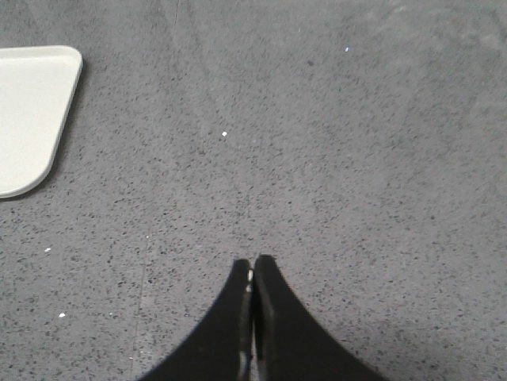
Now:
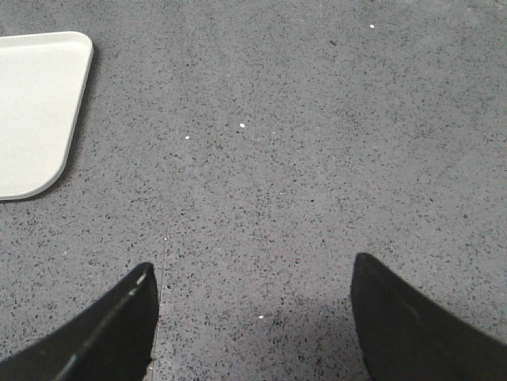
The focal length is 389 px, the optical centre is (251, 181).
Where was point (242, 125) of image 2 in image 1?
[224, 133]
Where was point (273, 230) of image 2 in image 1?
[252, 229]
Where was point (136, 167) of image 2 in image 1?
[121, 170]
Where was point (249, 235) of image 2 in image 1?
[229, 233]
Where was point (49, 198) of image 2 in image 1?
[34, 198]
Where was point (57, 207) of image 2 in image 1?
[42, 206]
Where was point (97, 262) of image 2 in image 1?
[80, 258]
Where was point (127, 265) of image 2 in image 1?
[109, 261]
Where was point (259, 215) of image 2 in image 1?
[239, 215]
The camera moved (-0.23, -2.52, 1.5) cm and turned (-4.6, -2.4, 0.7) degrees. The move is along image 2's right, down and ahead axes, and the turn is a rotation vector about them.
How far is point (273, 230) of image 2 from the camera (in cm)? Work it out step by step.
In image 1: (252, 229)
Lens distortion: small
With the camera's turn undone = (252, 229) rotated by (4.6, 2.4, -0.7) degrees = (269, 197)
Parallax in y = 197 − 230 = -33 px
Pixels from centre = 197 − 181 = 16 px
Depth = (focal length × move down − pixels from centre × move ahead) ÷ parallax = (389 × (-2.52) − 16 × 1.5) ÷ (-33) = (-980.28 − 24) ÷ (-33) = -1004.28 ÷ (-33) = 30.4 cm
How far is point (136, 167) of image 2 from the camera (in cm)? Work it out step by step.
In image 1: (121, 170)
Lens distortion: small
With the camera's turn undone = (121, 170) rotated by (4.6, 2.4, -0.7) degrees = (138, 140)
Parallax in y = 140 − 167 = -27 px
Pixels from centre = 140 − 181 = -41 px
Depth = (focal length × move down − pixels from centre × move ahead) ÷ parallax = (389 × (-2.52) − (-41) × 1.5) ÷ (-27) = (-980.28 − (-61.5)) ÷ (-27) = -918.78 ÷ (-27) = 34.0 cm
